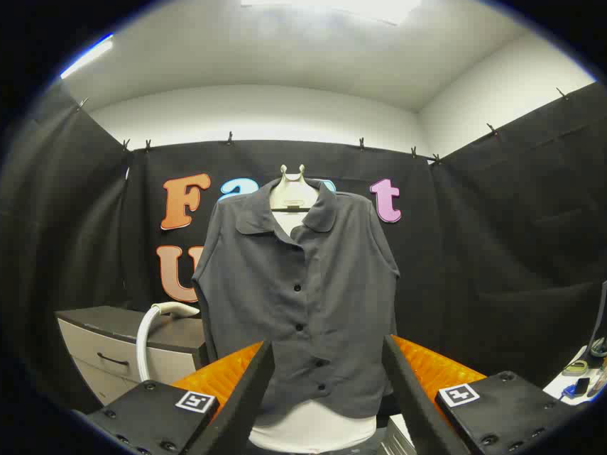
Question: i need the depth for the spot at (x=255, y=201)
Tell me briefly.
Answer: About 55.7 centimetres.

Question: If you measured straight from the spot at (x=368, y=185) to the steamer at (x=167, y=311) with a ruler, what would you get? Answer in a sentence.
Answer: That's roughly 122.9 centimetres.

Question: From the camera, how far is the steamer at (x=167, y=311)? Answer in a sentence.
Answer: The steamer at (x=167, y=311) sits about 59.3 centimetres away.

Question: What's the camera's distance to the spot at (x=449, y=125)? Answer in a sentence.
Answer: The spot at (x=449, y=125) sits about 178.9 centimetres away.

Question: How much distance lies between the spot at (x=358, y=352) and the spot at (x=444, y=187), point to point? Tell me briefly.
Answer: Estimated: 133.1 centimetres.

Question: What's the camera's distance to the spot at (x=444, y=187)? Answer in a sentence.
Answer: Its depth is about 129.9 centimetres.

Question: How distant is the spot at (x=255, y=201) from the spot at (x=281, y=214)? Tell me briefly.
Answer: Looks like 7.4 centimetres.

